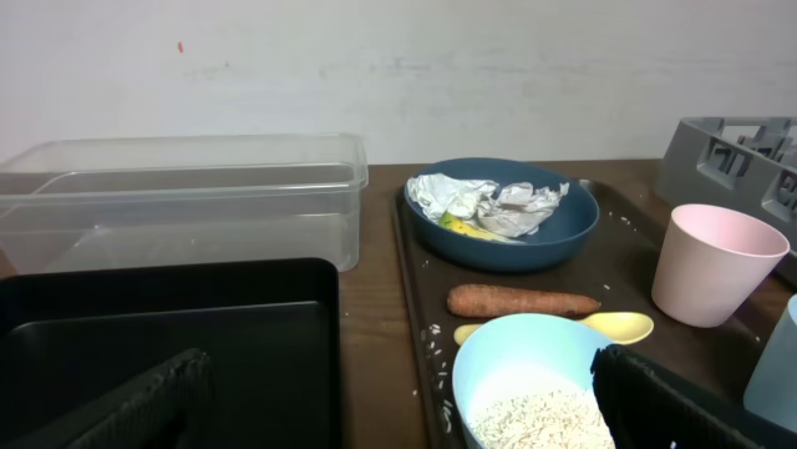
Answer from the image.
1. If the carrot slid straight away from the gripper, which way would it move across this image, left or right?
Right
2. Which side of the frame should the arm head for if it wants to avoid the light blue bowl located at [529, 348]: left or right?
Left
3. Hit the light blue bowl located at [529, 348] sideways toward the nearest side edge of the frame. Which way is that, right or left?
Right
